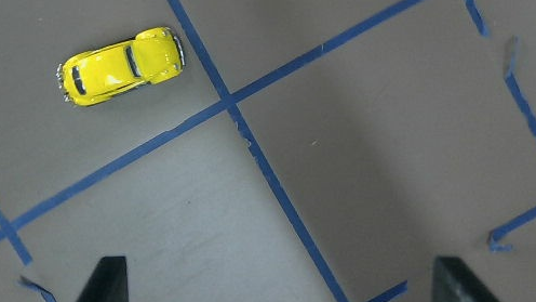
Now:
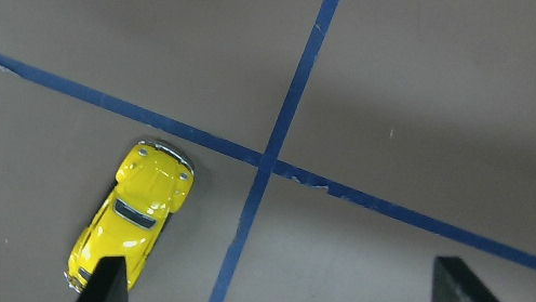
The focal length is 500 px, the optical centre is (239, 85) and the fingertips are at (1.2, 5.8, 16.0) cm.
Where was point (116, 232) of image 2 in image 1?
[110, 65]
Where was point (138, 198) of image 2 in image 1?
[142, 56]
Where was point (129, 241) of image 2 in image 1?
[111, 76]
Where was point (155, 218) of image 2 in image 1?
[142, 75]
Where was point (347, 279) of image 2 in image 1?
[219, 209]
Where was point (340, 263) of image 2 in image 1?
[222, 196]
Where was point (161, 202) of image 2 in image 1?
[151, 70]
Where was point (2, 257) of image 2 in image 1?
[28, 26]
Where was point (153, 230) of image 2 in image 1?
[133, 82]
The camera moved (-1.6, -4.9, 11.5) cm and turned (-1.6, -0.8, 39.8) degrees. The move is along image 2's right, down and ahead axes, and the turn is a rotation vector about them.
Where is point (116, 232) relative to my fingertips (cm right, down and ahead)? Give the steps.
In image 1: (110, 65)
Lens distortion: small
With the camera's turn undone = (110, 65) rotated by (1.6, 0.8, -39.8) degrees = (129, 137)
Shift in y = 137 - 232 = -95 px
Pixels from centre = 137 - 85 = 52 px
Depth = (focal length · move down - pixels from centre · move ahead) / shift = (500 · (-4.9) - 52 · 11.5) / (-95) = (-2450 - 598) / (-95) = -3048 / (-95) = 32.1 cm
Right of the camera = (x - centre x) · depth / focal length = (116 - 239) · 32.1 / 500 = -7.9 cm
Down from the camera = (y - centre y) · depth / focal length = (232 - 85) · 32.1 / 500 = 9.4 cm
Offset = (right, down, depth) - fingertips = (-7.9, 9.4, 32.1) - (1.2, 5.8, 16.0) = (-9.1, 3.6, 16.1) cm
Would the fingertips close on that exact spot? no
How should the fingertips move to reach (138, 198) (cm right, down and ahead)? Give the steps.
In image 1: (142, 56)
Lens distortion: small
With the camera's turn undone = (142, 56) rotated by (1.6, 0.8, -39.8) degrees = (148, 110)
Shift in y = 110 - 198 = -88 px
Pixels from centre = 110 - 85 = 25 px
Depth = (focal length · move down - pixels from centre · move ahead) / shift = (500 · (-4.9) - 25 · 11.5) / (-88) = (-2450 - 287.5) / (-88) = -2737.5 / (-88) = 31.1 cm
Right of the camera = (x - centre x) · depth / focal length = (138 - 239) · 31.1 / 500 = -6.3 cm
Down from the camera = (y - centre y) · depth / focal length = (198 - 85) · 31.1 / 500 = 7.0 cm
Offset = (right, down, depth) - fingertips = (-6.3, 7.0, 31.1) - (1.2, 5.8, 16.0) = (-7.5, 1.2, 15.1) cm
Would the fingertips close on that exact spot? no
